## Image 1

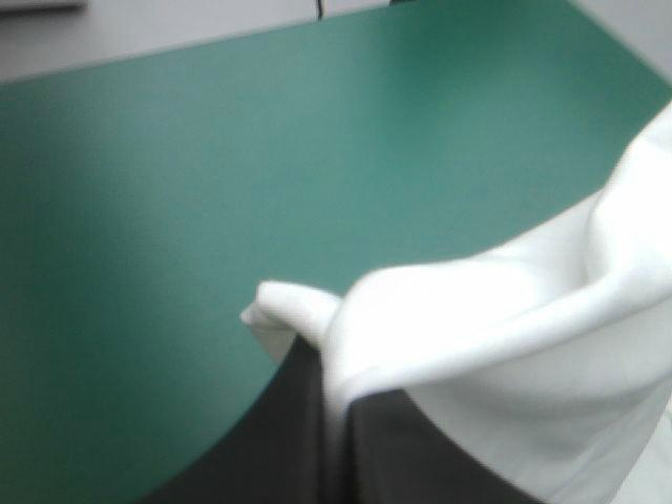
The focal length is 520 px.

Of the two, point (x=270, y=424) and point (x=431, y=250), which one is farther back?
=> point (x=431, y=250)
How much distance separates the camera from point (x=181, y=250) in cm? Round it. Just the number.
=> 50
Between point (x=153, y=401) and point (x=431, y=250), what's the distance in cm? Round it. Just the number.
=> 29
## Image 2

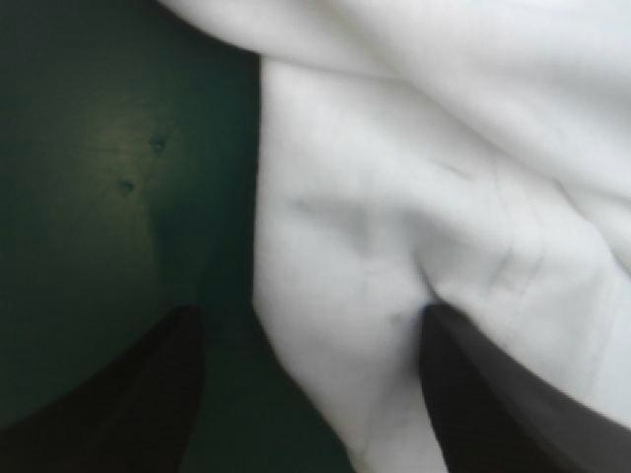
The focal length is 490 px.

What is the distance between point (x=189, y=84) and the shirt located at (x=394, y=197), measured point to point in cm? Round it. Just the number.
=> 5
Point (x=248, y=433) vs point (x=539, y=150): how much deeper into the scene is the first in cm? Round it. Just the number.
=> 3
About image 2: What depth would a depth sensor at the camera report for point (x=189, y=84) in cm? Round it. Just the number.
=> 11
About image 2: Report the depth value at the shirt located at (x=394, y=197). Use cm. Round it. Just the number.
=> 11
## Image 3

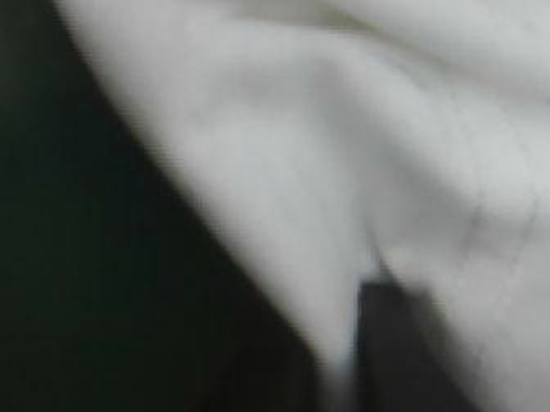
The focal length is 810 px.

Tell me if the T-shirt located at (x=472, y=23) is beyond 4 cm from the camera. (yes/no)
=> yes
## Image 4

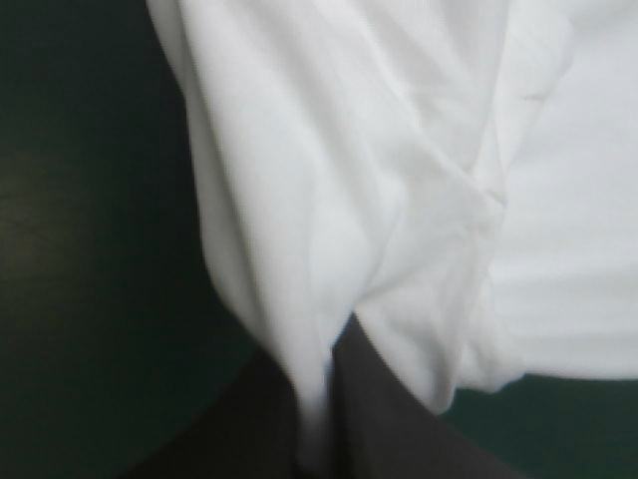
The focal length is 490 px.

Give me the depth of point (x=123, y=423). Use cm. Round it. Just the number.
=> 19
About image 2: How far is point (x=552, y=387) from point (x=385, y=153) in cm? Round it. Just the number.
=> 5
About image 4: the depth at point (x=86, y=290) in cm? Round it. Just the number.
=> 18
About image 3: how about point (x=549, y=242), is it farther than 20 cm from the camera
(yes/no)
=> no
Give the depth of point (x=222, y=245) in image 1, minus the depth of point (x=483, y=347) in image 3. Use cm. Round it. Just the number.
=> 40
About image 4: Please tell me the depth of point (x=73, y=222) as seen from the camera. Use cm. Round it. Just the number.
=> 17
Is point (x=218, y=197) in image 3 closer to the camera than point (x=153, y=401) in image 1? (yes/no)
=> yes
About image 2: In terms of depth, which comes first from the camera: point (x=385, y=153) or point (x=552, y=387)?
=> point (x=552, y=387)
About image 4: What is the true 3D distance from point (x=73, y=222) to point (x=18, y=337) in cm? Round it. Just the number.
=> 5
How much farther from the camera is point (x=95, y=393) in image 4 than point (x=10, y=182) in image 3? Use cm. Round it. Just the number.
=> 7
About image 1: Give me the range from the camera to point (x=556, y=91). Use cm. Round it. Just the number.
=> 67
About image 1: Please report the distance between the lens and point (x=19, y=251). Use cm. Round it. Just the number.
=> 48
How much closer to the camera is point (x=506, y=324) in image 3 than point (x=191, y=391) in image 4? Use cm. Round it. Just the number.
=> 8
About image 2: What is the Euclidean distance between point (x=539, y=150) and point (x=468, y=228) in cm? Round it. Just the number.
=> 2
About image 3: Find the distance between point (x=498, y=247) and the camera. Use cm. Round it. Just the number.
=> 10
